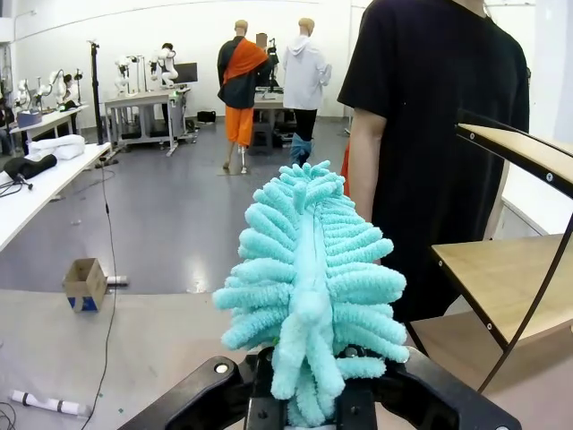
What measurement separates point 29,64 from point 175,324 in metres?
6.149

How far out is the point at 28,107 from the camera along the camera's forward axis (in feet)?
11.136

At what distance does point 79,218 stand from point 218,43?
3.830 m

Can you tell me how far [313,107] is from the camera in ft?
9.810

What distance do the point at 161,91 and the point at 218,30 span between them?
5.617ft

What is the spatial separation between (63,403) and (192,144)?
13.057 ft

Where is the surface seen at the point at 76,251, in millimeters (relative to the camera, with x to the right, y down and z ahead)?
(-1623, 239, 2111)

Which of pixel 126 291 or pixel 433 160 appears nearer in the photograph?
pixel 433 160

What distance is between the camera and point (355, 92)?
2.014 ft

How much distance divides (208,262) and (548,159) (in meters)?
2.054

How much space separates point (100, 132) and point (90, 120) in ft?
14.955

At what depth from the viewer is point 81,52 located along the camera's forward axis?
438.8cm

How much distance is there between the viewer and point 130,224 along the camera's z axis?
8.181ft

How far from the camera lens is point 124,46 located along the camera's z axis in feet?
14.872

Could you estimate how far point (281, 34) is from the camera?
4954 mm

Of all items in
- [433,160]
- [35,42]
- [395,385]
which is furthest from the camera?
[35,42]

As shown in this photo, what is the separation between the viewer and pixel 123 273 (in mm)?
1942

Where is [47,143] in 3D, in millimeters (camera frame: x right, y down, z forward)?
(-1222, -387, 1295)

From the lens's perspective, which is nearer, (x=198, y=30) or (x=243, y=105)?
(x=243, y=105)

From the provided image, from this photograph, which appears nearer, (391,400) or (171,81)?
(391,400)

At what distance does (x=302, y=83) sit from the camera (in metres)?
2.849

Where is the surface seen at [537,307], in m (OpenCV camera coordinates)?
(0.312, 0.110, 0.310)

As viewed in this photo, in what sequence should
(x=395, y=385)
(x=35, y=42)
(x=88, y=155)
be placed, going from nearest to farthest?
(x=395, y=385) → (x=88, y=155) → (x=35, y=42)
